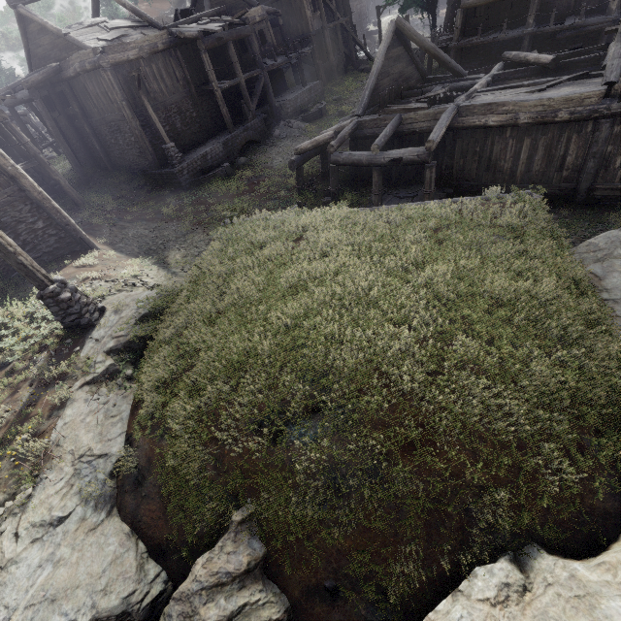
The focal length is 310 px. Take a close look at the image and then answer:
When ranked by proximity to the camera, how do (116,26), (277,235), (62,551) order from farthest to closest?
(116,26), (277,235), (62,551)

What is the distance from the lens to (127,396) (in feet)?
21.3

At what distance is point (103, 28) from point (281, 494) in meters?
24.8

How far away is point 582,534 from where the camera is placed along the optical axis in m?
3.54

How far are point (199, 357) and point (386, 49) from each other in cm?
1771

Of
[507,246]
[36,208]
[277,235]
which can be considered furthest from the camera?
[36,208]

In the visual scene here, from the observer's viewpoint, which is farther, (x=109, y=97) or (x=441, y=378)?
(x=109, y=97)

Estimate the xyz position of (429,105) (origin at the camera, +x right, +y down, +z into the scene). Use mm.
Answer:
(4905, -8468, 12812)

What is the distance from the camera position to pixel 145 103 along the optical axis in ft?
54.5

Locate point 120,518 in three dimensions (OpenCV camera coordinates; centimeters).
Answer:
(-296, 325, 484)

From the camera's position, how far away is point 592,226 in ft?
34.4

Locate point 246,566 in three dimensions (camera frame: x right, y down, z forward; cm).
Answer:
(-82, 328, 399)

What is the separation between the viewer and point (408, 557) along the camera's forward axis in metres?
3.74

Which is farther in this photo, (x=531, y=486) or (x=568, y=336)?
(x=568, y=336)

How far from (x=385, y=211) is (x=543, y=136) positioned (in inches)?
331

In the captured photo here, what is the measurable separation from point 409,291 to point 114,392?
632 cm

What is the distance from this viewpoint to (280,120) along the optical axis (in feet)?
78.1

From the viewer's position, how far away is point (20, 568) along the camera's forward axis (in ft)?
14.0

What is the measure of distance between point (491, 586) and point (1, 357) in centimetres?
1071

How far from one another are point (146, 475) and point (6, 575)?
193 centimetres

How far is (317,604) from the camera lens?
3830mm

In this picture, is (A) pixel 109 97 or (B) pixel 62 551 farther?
(A) pixel 109 97

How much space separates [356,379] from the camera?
14.8 feet
